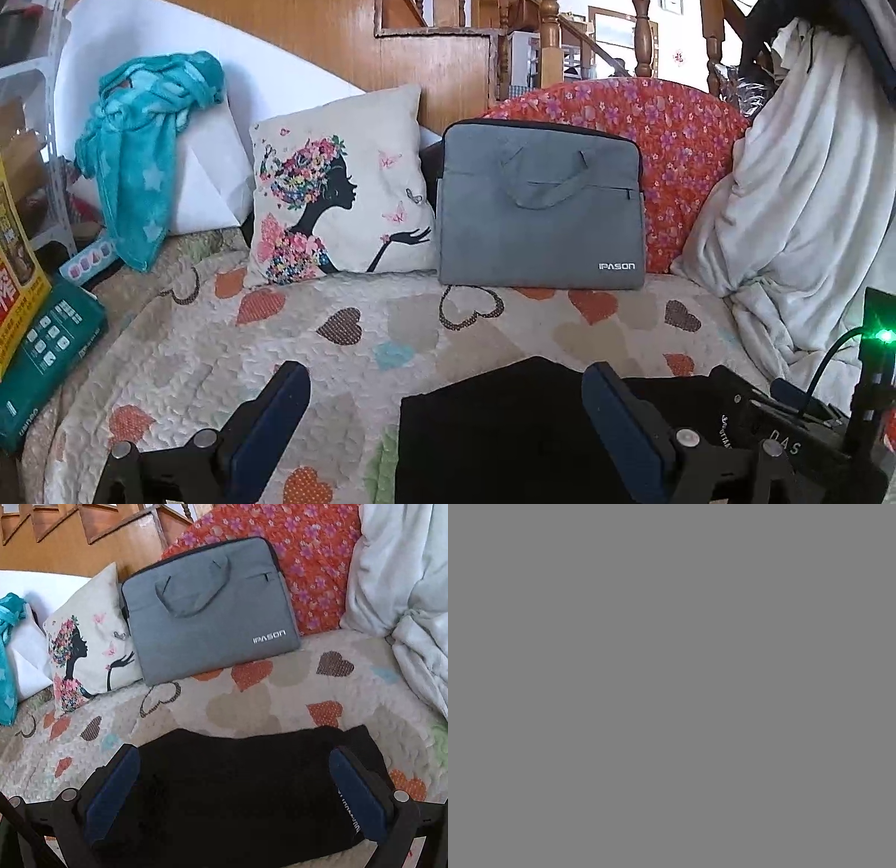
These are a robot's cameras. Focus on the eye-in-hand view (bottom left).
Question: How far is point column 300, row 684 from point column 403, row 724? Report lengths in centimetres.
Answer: 19.5

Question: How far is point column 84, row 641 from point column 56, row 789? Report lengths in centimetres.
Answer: 38.9

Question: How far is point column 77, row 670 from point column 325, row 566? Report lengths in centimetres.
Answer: 71.5

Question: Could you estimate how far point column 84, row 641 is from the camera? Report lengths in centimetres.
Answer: 53.8

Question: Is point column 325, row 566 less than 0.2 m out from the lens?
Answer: no

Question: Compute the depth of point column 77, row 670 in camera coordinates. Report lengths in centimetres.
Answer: 54.7

